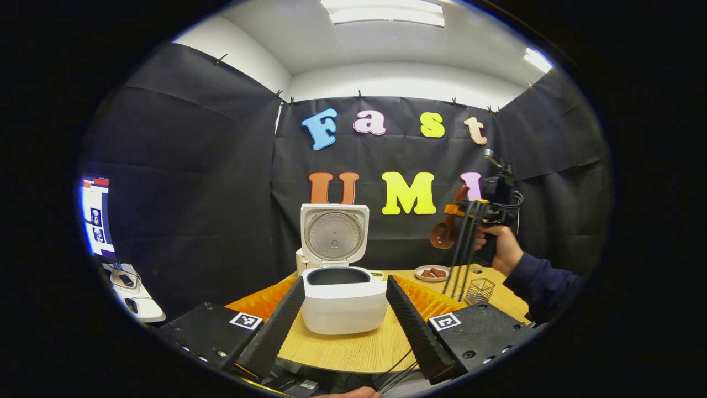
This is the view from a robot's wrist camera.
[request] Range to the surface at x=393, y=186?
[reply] 103.9 cm
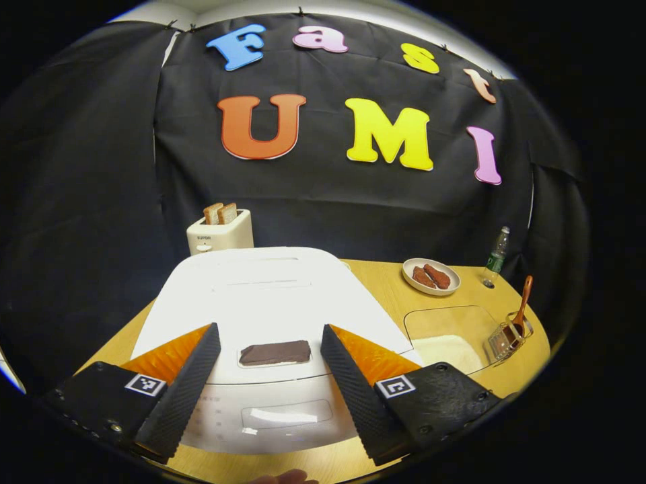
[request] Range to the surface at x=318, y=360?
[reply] 13.4 cm
